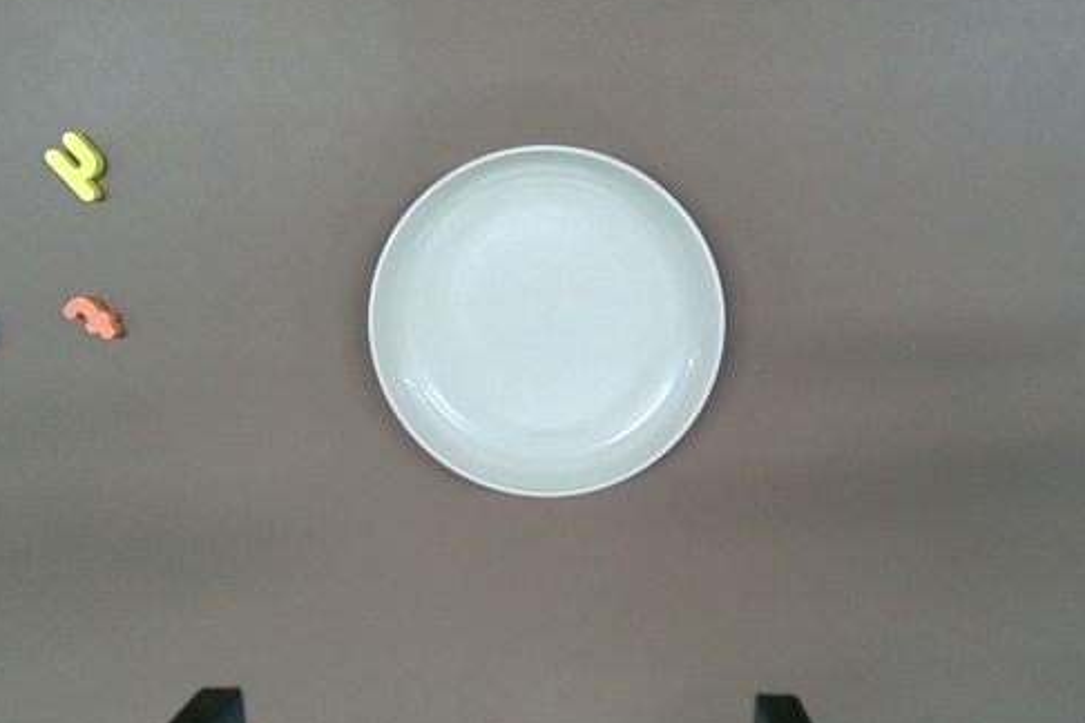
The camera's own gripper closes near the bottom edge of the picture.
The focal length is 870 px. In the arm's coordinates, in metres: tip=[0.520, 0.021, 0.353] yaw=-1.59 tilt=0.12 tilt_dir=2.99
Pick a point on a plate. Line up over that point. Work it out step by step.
Plate: at (550, 317)
Spot straight below the gripper: (548, 360)
Gap right in the picture ≈ 0.002 m
Gap up in the picture ≈ 0.026 m
Picture right, in the arm's axes = (cos(yaw), sin(yaw)) = (cos(-1.59), sin(-1.59)) = (-0.019, -1.000)
Picture up, in the arm's axes = (-sin(yaw), cos(yaw)) = (1.000, -0.019)
Move = gap right × picture right + gap up × picture up = 0.002 × (-0.019, -1.000) + 0.026 × (1.000, -0.019) = (0.026, -0.002) m
Target = tip + move = (0.520, 0.021) + (0.026, -0.002) = (0.546, 0.019) m
Distance to move = √(0.026² + (-0.002)²) = 0.026 m
Lined up already (within 0.02 m)? 0.026 ≥ 0.02, so no
